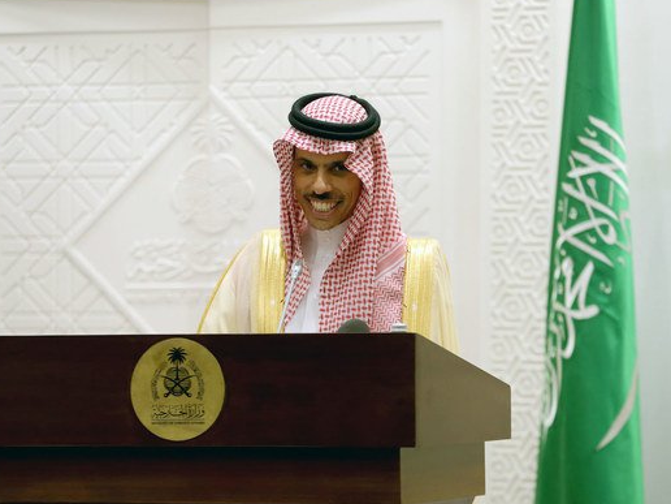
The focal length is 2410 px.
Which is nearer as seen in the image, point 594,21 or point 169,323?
point 594,21

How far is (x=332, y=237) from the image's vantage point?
507 cm

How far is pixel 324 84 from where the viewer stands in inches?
366

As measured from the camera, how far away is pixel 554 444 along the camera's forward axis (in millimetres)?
6077

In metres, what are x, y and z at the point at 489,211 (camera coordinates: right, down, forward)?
(0.57, -0.15, 8.97)

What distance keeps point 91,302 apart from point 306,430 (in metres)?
6.55

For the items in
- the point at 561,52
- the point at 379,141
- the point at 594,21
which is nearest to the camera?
the point at 379,141

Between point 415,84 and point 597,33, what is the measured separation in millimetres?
2950

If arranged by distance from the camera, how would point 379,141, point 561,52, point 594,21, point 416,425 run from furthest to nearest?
point 561,52 → point 594,21 → point 379,141 → point 416,425

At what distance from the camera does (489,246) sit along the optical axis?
897cm

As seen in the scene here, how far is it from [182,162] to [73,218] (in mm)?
492

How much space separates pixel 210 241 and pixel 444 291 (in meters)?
4.60

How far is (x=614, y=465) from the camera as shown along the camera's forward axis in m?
5.89

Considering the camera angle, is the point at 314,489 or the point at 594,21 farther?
the point at 594,21

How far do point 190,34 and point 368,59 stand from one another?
2.54ft

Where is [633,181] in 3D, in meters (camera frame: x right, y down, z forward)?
(1.03, -0.24, 8.35)

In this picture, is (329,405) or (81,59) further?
(81,59)

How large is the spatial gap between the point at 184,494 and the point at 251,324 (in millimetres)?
1795

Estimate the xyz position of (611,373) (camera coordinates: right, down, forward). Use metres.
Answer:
(0.68, 0.30, 5.95)

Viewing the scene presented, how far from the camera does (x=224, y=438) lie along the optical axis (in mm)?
3118

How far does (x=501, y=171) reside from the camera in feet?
29.4

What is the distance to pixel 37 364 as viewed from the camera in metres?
3.21

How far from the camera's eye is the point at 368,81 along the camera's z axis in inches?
365
